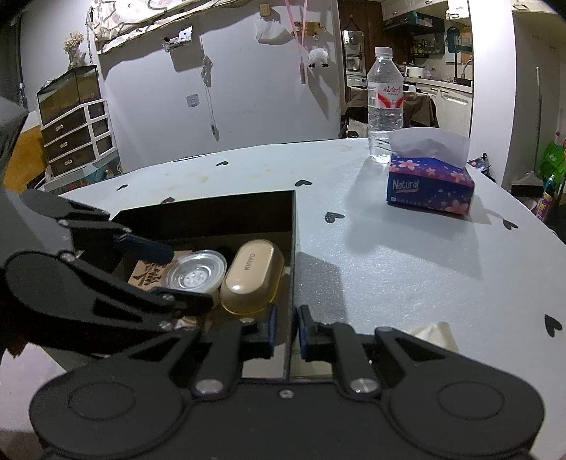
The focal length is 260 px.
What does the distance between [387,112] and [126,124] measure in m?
1.22

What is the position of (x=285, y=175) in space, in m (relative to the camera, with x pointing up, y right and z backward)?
(0.121, -0.006, -0.444)

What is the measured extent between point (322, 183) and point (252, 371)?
1.045ft

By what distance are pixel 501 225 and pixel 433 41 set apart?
9.975ft

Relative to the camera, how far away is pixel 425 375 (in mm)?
55

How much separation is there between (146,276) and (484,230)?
0.39 metres

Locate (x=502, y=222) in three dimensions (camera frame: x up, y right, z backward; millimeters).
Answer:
(33, 299, -277)

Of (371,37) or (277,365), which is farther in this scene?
(371,37)

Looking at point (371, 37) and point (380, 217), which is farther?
point (371, 37)

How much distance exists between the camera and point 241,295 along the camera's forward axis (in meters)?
0.18

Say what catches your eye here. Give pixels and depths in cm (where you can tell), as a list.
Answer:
- purple flowered tissue pack (430, 188): 29.1 cm
- carved wooden block (149, 274): 22.8 cm
- open black rectangular box (226, 216): 25.0 cm
- clear plastic water bottle (385, 103)

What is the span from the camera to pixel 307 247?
276mm

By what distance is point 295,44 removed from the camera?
0.88 m

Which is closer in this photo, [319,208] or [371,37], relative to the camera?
[319,208]

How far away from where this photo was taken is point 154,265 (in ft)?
0.78

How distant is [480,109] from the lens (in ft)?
4.04

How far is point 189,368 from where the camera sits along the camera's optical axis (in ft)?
0.22

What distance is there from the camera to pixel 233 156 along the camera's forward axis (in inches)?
22.26
